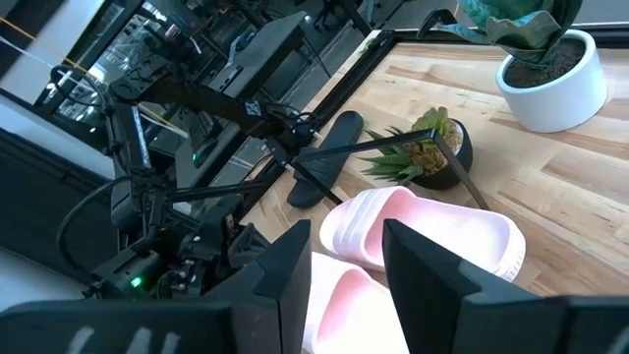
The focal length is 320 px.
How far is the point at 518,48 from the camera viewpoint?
0.335 metres

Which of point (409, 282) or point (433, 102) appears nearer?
point (409, 282)

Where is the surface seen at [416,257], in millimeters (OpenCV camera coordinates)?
(23, 19, 77)

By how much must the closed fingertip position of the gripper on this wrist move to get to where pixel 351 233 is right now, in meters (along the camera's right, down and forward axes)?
(0.026, 0.046, 0.263)

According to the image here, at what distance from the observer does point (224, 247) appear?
381mm

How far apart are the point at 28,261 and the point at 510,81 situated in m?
3.787

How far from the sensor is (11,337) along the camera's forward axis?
0.117 ft

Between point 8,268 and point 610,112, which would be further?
point 8,268

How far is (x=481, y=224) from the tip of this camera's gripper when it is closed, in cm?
24.5

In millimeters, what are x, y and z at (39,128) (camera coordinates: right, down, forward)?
(-2938, -521, 3308)

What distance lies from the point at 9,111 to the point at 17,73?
0.395 metres

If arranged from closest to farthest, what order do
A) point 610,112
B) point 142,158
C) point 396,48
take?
point 610,112 < point 142,158 < point 396,48

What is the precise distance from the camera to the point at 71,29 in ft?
10.406

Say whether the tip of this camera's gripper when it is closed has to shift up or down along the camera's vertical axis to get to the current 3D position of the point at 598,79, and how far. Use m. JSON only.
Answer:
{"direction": "up", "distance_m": 0.129}

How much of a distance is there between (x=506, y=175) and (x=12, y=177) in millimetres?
3743

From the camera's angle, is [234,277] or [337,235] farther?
[337,235]

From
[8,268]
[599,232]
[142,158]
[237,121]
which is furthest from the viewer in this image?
[8,268]

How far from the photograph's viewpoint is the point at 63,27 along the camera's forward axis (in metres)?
3.140

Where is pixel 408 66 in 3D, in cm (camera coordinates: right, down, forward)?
(20.0, -25.4, 72.4)

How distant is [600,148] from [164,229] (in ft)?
1.659

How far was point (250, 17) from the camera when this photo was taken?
158.9cm

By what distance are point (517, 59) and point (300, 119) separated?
0.561 m

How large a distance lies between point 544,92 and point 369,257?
0.266 metres

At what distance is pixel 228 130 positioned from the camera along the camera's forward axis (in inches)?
47.59

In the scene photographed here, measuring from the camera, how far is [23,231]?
274.8 centimetres

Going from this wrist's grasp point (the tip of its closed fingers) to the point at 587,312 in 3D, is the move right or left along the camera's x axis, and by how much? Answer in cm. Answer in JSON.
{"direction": "right", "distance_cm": 1.9}

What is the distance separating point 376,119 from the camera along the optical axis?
0.685m
